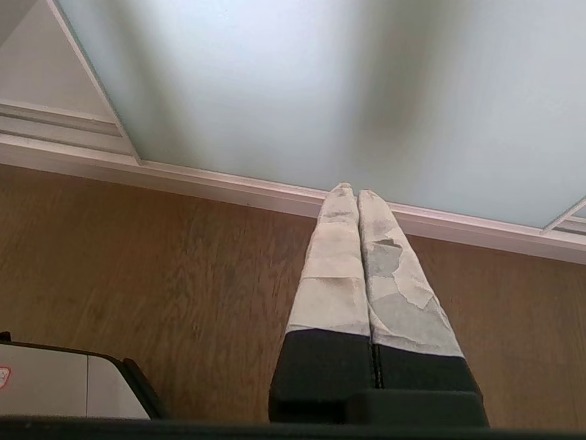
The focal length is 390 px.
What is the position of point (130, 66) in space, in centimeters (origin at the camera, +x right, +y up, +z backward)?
(-23.3, 21.9, -57.5)

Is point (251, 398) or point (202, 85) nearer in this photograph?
point (202, 85)

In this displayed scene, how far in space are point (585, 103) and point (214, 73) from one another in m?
0.49

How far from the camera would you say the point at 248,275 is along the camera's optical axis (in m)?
0.79

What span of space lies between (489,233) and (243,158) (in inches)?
20.48

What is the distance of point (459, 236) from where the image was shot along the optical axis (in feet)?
2.67

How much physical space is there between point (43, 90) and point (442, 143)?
84.4 centimetres

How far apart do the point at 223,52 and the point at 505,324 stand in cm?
72.4

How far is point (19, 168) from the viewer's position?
875 millimetres

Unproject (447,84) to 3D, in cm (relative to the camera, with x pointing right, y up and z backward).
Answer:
(19.7, 17.2, -48.6)

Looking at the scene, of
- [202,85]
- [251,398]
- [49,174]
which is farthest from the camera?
[49,174]

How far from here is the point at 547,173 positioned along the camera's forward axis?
0.59 metres

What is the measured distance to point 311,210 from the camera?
83.9 centimetres

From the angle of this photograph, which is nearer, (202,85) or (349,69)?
(349,69)

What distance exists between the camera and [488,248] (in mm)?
835

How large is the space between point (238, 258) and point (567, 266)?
0.72 meters

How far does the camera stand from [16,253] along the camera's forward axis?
78.9cm

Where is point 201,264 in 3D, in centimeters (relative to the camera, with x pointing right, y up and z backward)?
(-18.1, -9.0, -79.6)

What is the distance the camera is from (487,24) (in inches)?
15.99

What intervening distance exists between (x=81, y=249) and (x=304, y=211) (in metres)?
0.45

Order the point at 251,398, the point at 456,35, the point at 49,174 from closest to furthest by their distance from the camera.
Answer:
1. the point at 456,35
2. the point at 251,398
3. the point at 49,174

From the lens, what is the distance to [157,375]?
0.70 meters

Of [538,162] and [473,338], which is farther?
[473,338]
